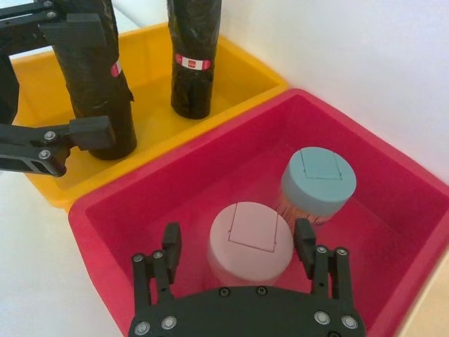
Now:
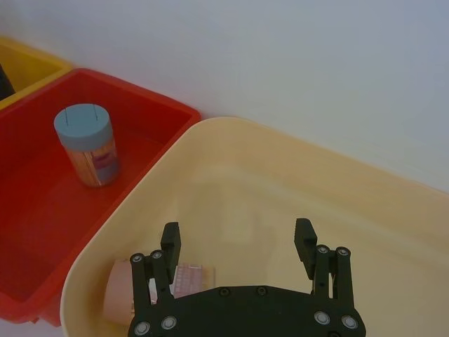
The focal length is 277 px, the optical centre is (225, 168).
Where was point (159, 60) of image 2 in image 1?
[426, 112]
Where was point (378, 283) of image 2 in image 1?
out of view
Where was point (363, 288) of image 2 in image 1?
out of view
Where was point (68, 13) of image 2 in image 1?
[318, 25]
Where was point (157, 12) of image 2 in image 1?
out of view
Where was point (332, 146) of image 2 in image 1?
out of view
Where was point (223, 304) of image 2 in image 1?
on the gripper
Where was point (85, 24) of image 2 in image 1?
[335, 41]
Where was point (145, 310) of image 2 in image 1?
on the gripper
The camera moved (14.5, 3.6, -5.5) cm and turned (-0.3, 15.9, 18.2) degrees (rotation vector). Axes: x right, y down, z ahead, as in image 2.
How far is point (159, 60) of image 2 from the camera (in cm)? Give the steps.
Same point in image 1: (426, 112)
Lens distortion: small
Corrected for the turn = (426, 112) rotated by (0.3, -15.9, -18.2) degrees = (305, 77)
Disparity in x = 305 - 159 = 146 px
Pixels from centre = 305 - 225 = 80 px
Depth = (focal length * move right - pixels from centre * move ahead) / disparity = (277 * 14.5 - 80 * (-5.5)) / 146 = (4016.5 - (-440)) / 146 = 4456.5 / 146 = 30.5 cm
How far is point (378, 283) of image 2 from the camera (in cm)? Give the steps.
Same point in image 1: out of view, so can't triangulate
Estimated depth: about 27.6 cm
